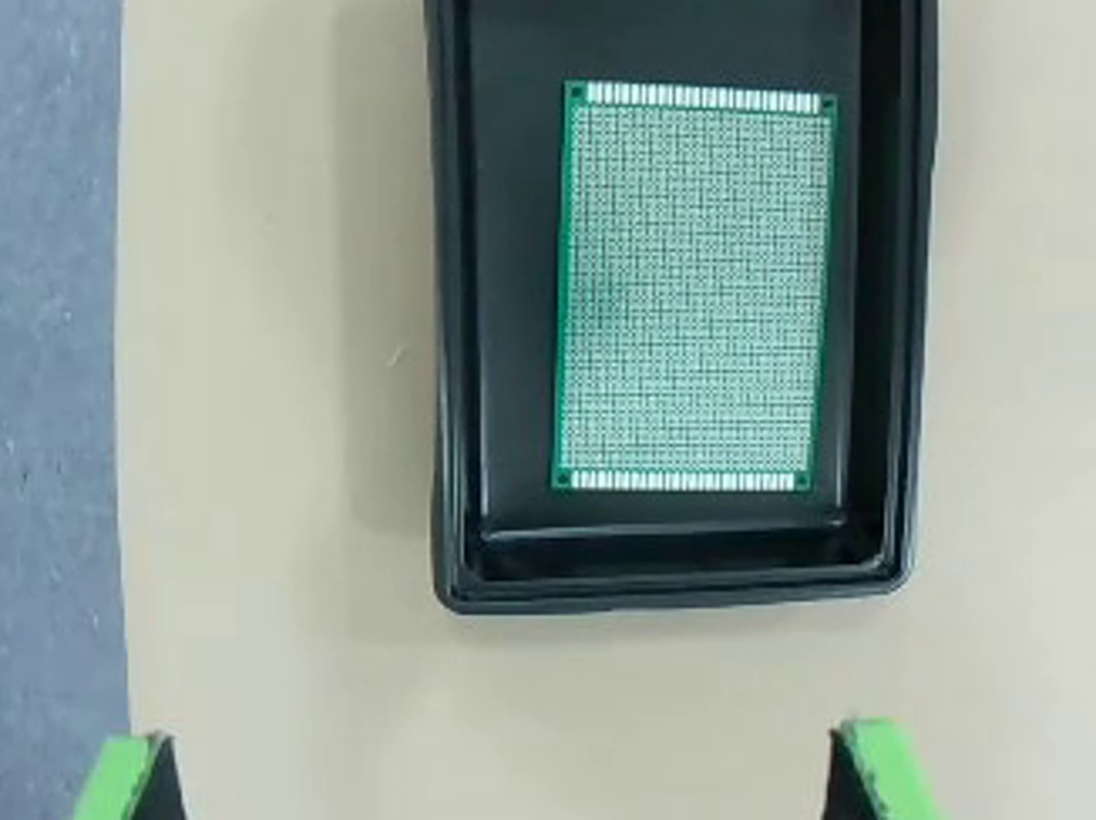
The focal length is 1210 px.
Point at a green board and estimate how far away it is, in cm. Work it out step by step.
Location: (694, 240)
Edge pixels: (686, 490), (701, 90)
Size in the image = sqrt((701 - 686)^2 + (490 - 90)^2) = 400 px
Real size: about 11.8 cm
Depth = focal length * real size / size in the image = 1210 * 11.8 / 400 = 35.7 cm
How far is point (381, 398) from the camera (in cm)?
35.4
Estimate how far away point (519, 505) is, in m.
0.360
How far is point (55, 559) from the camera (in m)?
1.275
